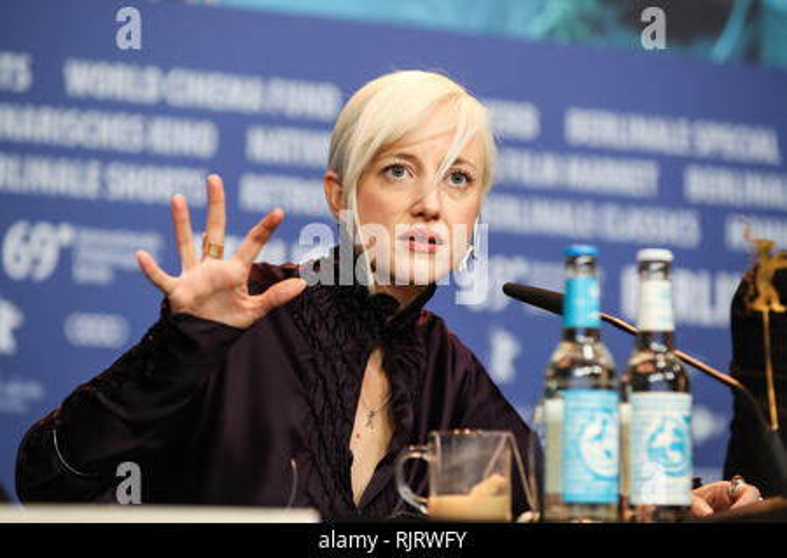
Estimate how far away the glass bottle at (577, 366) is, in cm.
204.7
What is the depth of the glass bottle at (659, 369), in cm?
204.6
